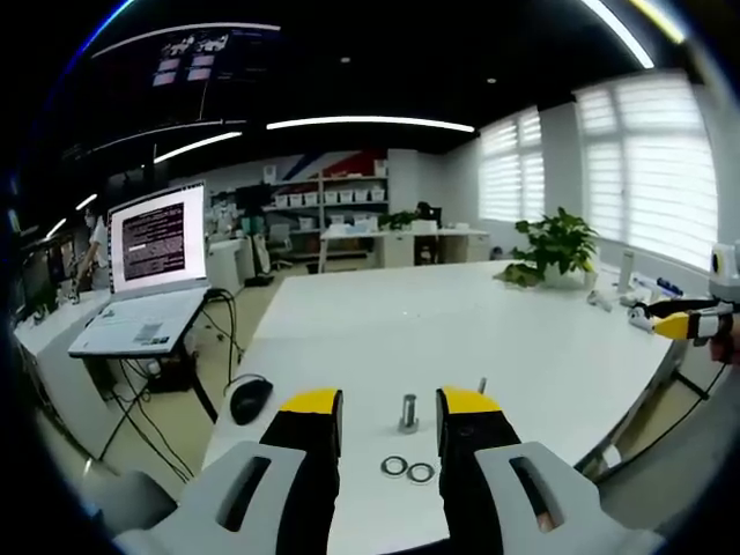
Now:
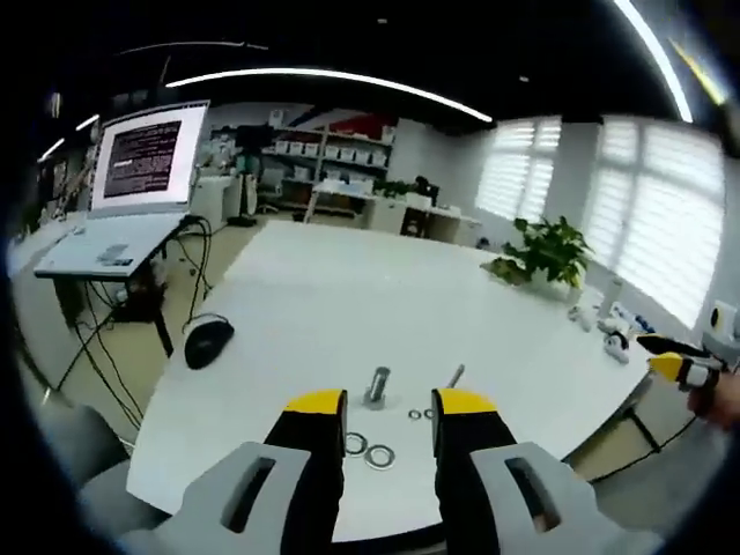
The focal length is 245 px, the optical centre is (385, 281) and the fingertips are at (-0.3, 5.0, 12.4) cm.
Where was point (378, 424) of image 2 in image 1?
[415, 446]
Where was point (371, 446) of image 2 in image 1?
[411, 465]
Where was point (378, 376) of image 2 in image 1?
[407, 403]
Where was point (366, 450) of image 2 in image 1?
[407, 469]
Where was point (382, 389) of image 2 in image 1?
[412, 414]
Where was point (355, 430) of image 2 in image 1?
[394, 454]
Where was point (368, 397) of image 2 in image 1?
[402, 423]
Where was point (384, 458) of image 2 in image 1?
[424, 474]
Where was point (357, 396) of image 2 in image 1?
[393, 424]
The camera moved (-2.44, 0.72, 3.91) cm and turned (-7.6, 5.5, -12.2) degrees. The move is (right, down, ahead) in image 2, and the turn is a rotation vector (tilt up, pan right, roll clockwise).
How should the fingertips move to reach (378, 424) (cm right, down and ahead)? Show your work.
Same point in image 1: (415, 446)
Lens distortion: too large to triangulate
Depth by eye ≈ 28.8 cm
Right of the camera ≈ -0.9 cm
Down from the camera ≈ 19.2 cm
Offset = (right, down, depth) - fingertips = (-0.9, 19.2, 28.8) - (-0.3, 5.0, 12.4) = (-0.6, 14.2, 16.4) cm
Between the fingers? no
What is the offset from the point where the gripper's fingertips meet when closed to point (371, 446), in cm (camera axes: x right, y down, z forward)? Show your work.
Same point in image 1: (411, 465)
Lens distortion: too large to triangulate
Depth by eye ≈ 25.4 cm
Right of the camera ≈ -1.7 cm
Down from the camera ≈ 20.5 cm
Offset = (right, down, depth) - fingertips = (-1.7, 20.5, 25.4) - (-0.3, 5.0, 12.4) = (-1.4, 15.5, 13.0) cm
Between the fingers? no
